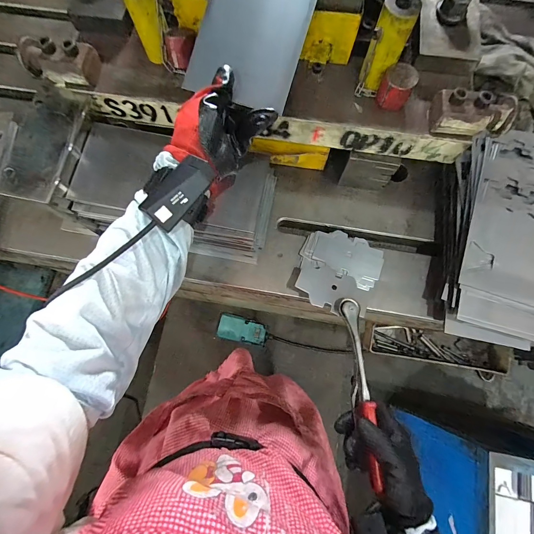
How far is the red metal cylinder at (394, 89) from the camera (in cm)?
36.9
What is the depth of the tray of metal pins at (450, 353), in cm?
68.2
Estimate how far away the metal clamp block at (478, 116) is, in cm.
36.3
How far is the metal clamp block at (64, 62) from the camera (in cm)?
38.8
